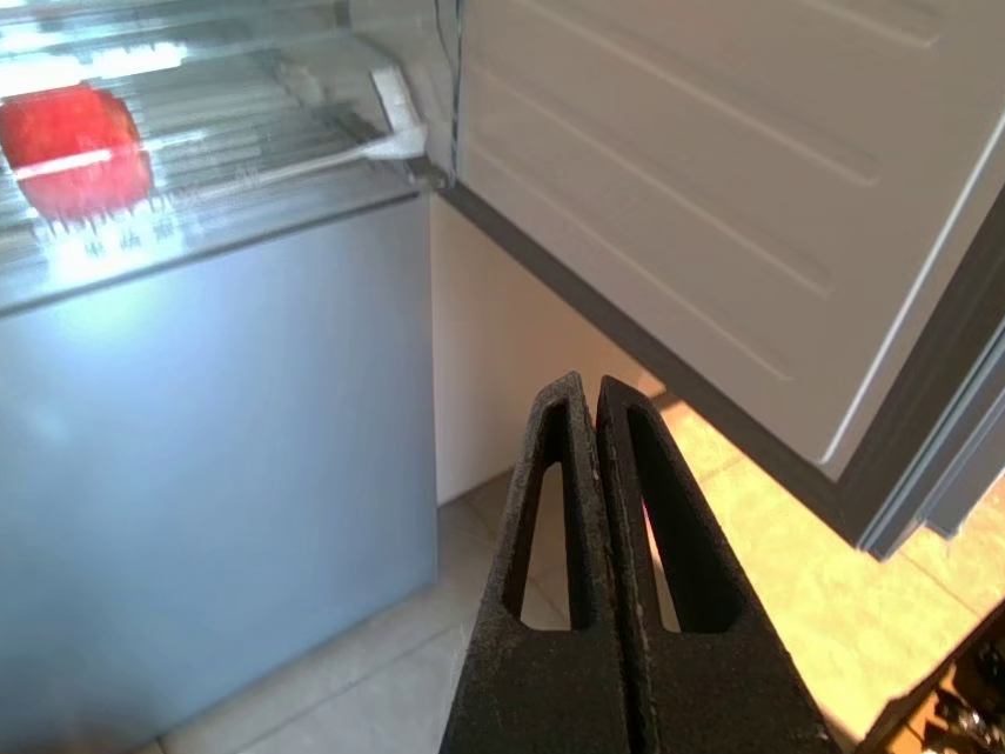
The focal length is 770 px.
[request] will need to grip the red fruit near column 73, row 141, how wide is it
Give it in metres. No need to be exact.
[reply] 0.07 metres
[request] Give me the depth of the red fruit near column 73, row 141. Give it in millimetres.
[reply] 435 millimetres
